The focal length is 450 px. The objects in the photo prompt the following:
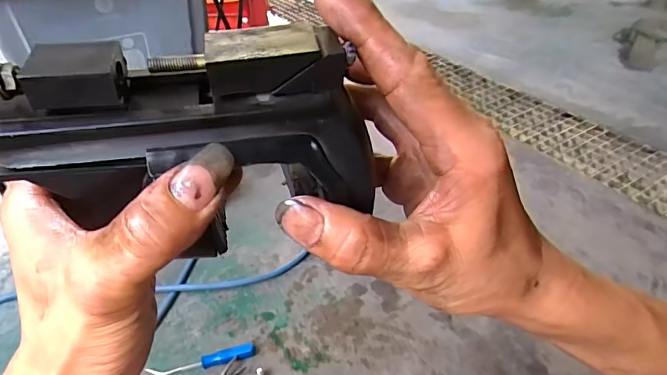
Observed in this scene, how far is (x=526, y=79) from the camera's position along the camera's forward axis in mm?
1740

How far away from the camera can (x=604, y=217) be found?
110.2 centimetres

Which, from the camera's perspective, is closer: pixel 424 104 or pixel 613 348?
pixel 424 104

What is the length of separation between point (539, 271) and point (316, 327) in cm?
70.7

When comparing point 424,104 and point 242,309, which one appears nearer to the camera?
point 424,104

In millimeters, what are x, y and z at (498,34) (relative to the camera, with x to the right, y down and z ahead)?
(654, -604, 1906)

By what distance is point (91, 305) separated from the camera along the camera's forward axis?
0.500 ft

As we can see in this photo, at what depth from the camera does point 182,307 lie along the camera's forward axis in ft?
2.937

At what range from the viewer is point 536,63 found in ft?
5.697

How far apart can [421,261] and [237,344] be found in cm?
75.1

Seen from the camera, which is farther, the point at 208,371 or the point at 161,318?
the point at 161,318

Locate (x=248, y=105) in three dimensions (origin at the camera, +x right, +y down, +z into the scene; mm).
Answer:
(-33, -31, 172)

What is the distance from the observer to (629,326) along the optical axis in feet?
0.691

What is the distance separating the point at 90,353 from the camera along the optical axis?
0.539ft

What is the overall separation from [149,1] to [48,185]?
78.7 centimetres

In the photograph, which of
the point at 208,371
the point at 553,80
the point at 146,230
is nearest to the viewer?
the point at 146,230

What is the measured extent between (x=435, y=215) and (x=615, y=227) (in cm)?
107.5

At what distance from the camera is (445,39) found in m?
1.948

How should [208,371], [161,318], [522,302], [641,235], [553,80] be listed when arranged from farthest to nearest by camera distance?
[553,80] > [641,235] > [161,318] > [208,371] > [522,302]

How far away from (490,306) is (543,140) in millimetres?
1314

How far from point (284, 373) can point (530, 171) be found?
0.870 meters

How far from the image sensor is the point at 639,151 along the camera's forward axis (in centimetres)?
127.4

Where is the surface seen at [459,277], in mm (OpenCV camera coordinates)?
(52, 38, 187)
